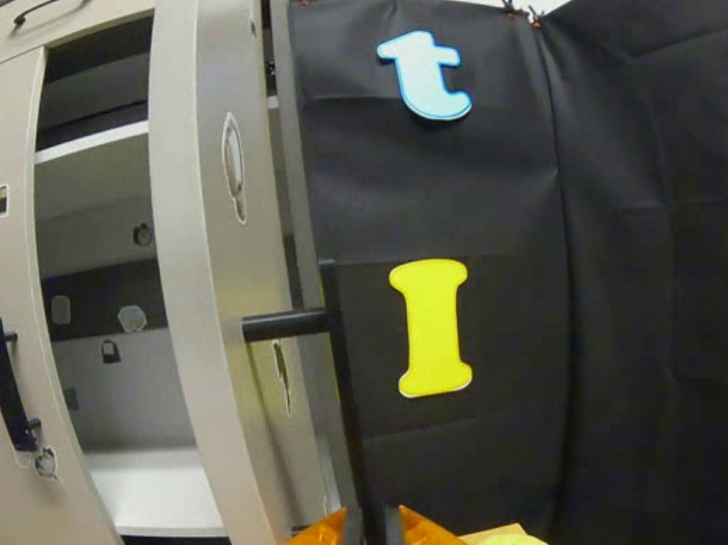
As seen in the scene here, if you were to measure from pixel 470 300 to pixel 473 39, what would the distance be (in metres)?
0.489

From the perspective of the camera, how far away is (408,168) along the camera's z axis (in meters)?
0.557

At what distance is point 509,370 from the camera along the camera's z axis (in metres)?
0.561

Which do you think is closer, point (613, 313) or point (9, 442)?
point (9, 442)

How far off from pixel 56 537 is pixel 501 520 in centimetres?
58.6

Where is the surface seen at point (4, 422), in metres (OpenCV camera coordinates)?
(-0.158, 0.069, 0.139)

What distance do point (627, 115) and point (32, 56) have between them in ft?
2.212

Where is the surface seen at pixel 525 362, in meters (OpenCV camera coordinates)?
(0.221, 0.136, 0.574)

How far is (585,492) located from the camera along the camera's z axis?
594 millimetres

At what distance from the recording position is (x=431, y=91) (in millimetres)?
588

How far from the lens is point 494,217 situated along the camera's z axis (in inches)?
23.02

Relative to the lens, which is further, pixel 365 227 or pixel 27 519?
pixel 365 227

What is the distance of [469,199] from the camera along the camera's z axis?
1.889 ft

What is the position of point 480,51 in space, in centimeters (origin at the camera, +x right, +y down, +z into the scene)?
(18.6, -41.4, 63.6)

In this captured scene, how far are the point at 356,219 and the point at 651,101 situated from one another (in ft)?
1.492

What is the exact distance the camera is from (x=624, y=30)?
1.628 feet

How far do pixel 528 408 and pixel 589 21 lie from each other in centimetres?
69.5

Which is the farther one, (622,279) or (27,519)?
(622,279)

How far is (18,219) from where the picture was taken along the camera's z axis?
138 millimetres

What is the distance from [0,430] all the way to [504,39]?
0.837m

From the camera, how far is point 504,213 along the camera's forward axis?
23.30 inches
